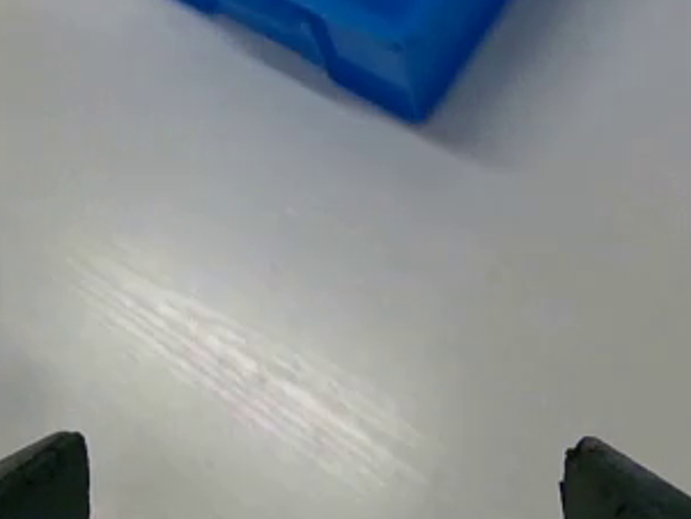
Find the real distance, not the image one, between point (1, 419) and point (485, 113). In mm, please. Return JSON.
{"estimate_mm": 280}

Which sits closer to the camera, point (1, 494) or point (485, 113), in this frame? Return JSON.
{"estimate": "point (1, 494)"}

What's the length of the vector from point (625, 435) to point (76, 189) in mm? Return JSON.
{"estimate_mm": 297}

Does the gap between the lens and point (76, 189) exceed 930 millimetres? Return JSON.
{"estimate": false}

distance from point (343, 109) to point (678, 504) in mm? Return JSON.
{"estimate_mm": 370}

